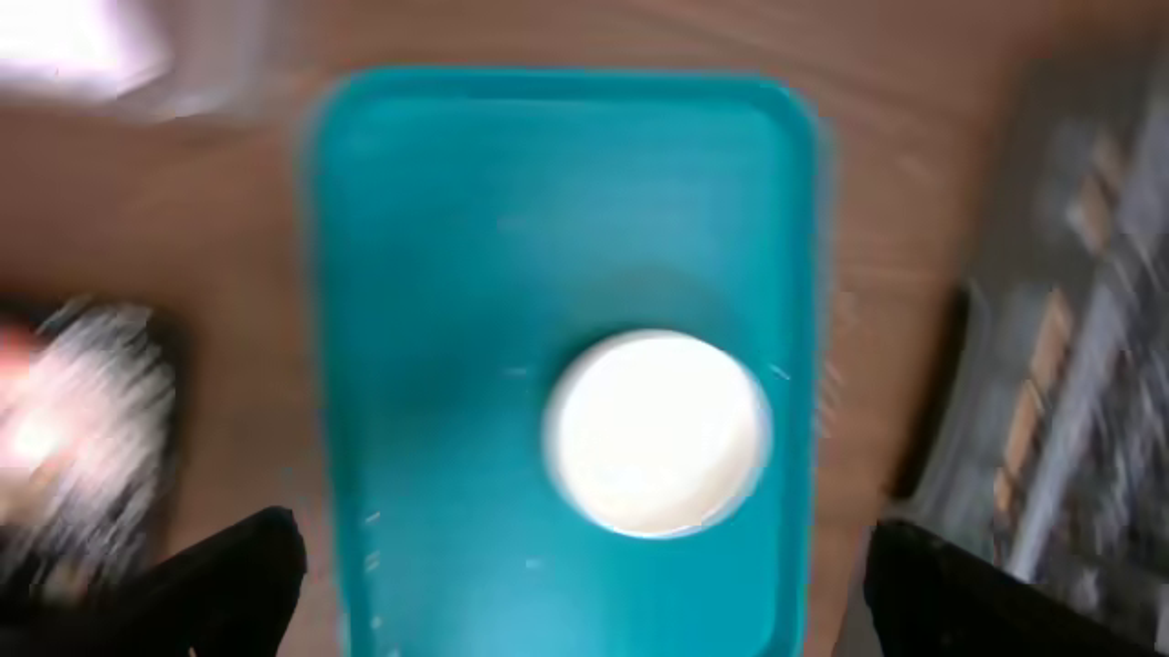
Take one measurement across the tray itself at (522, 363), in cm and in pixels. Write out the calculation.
Physical size ≈ 30.9 cm
Opposite edges: (324, 363), (815, 363)
Apparent size = 815 - 324 = 491 px
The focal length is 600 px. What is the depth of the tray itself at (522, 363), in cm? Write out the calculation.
Depth = focal length · physical size / apparent size = 600 · 30.9 / 491 = 37.8 cm
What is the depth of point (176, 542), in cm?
35.5
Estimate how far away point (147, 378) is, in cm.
33.9
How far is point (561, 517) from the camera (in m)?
0.383
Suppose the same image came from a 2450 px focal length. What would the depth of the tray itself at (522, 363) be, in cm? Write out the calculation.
Depth = focal length · physical size / apparent size = 2450 · 30.9 / 491 = 154.2 cm
